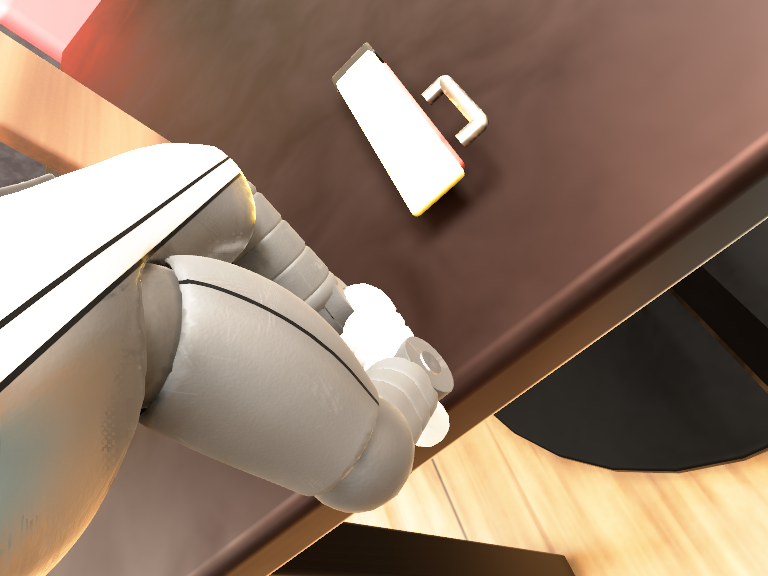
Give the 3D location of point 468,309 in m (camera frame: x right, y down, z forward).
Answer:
(0.031, 0.008, 0.205)

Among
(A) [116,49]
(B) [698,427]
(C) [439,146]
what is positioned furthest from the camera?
(B) [698,427]

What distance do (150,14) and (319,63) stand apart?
414 millimetres

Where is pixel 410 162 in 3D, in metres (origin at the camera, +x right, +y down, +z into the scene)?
(0.011, -0.052, 0.232)

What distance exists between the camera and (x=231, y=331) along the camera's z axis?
0.083 metres

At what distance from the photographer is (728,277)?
2.666 ft

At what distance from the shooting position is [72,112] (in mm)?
341

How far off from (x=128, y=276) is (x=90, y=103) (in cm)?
34.9

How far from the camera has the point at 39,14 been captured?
1.000 meters

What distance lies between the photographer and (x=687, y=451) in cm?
77.7

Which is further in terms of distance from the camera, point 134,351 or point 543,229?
point 543,229

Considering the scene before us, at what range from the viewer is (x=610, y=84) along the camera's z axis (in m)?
0.205

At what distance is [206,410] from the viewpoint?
83 mm

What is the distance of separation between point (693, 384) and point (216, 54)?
2.433 feet

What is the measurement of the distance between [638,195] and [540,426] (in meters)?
0.800

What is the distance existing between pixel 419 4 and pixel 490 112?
0.351 ft

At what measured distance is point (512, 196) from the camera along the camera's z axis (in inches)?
8.38

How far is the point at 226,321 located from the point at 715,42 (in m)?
0.188

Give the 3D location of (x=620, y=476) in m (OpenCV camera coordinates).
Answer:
(0.352, 0.281, 0.838)

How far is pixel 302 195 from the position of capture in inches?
11.89

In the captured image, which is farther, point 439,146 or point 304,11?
point 304,11

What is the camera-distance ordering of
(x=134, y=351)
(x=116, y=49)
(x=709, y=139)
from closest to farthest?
(x=134, y=351) < (x=709, y=139) < (x=116, y=49)
